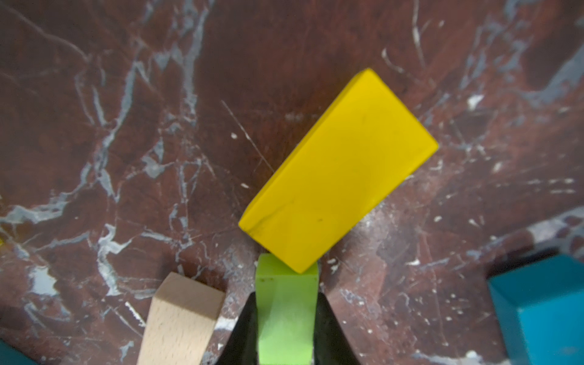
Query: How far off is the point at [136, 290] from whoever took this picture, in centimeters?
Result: 10.6
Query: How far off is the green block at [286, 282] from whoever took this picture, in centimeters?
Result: 7.8
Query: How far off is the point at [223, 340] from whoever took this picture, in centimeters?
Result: 11.5
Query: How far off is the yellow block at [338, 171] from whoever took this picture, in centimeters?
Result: 6.3
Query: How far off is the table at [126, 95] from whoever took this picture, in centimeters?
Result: 7.4
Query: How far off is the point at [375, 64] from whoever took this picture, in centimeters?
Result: 6.6
